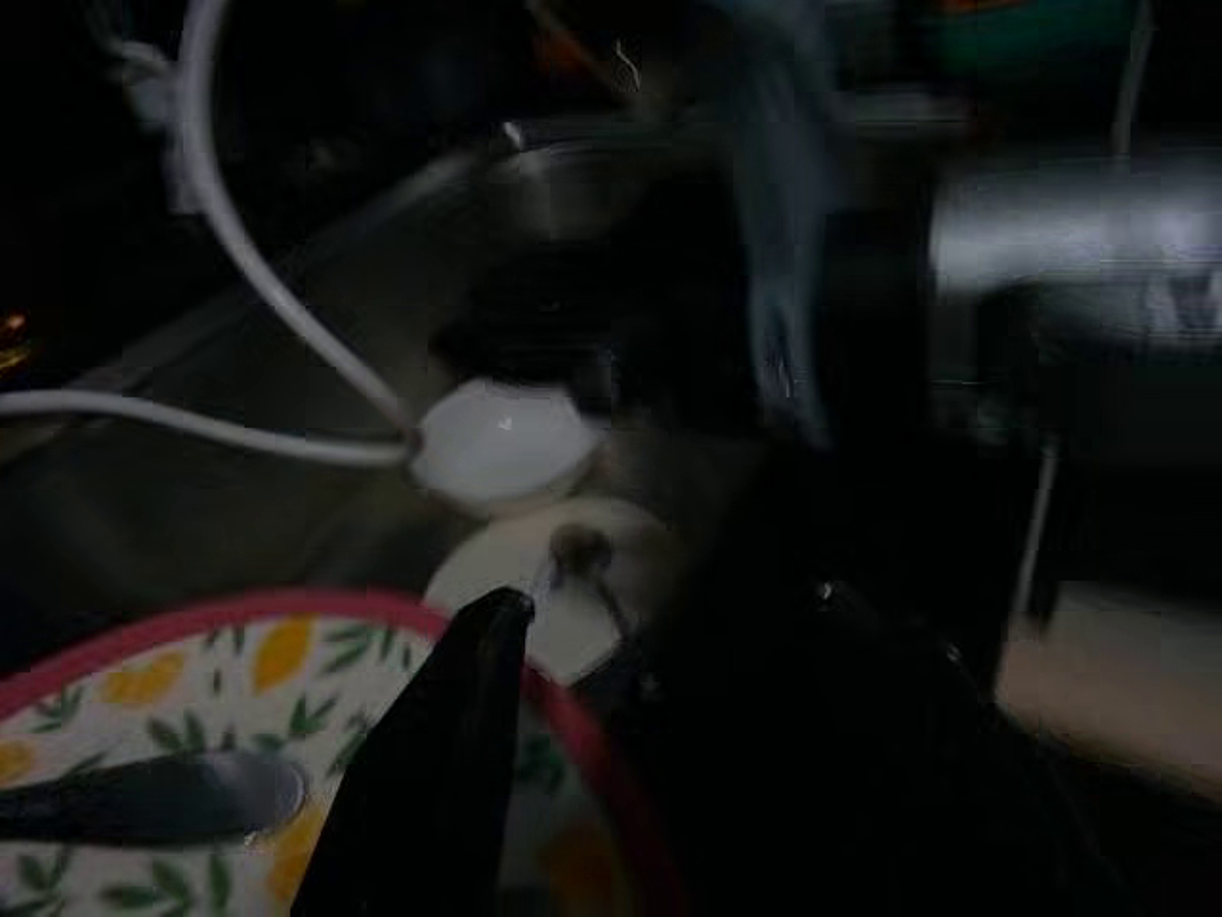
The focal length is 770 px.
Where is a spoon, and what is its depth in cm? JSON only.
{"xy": [134, 791], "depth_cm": 15.9}
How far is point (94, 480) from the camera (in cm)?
40.1
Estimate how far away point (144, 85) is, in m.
0.455
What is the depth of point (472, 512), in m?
0.557
